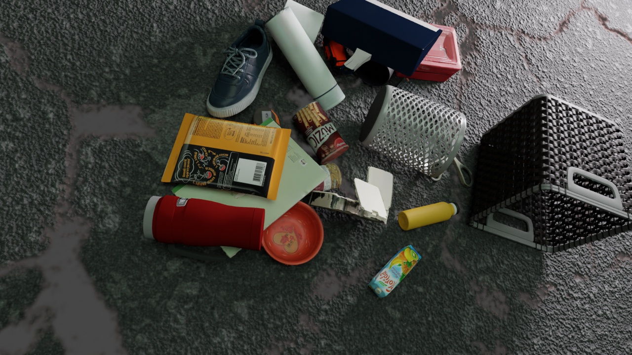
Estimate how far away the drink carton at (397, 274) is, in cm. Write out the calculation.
Edge pixels: (415, 250), (374, 293)
Physical size ≈ 12.4 cm
Size in pixels = √((415 - 374)² + (293 - 250)²) = 59 px
Focal length ≈ 450 px
Distance from the camera = focal length × physical size / size in pixels = 450 × 12.4 / 59 = 94.6 cm
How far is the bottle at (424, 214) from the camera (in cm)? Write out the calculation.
Edge pixels: (398, 222), (458, 207)
Physical size ≈ 13.9 cm
Size in pixels = √((458 - 398)² + (222 - 207)²) = 62 px
Distance from the camera = focal length × physical size / size in pixels = 450 × 13.9 / 62 = 100.9 cm
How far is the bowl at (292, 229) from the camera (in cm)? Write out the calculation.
Edge pixels: (270, 256), (318, 216)
Physical size ≈ 12.5 cm
Size in pixels = √((318 - 270)² + (256 - 216)²) = 62 px
Distance from the camera = focal length × physical size / size in pixels = 450 × 12.5 / 62 = 90.7 cm
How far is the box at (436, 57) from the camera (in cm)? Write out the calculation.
Edge pixels: (434, 24), (434, 81)
Physical size ≈ 14.4 cm
Size in pixels = 81 - 24 = 57 px
Distance from the camera = focal length × physical size / size in pixels = 450 × 14.4 / 57 = 113.7 cm
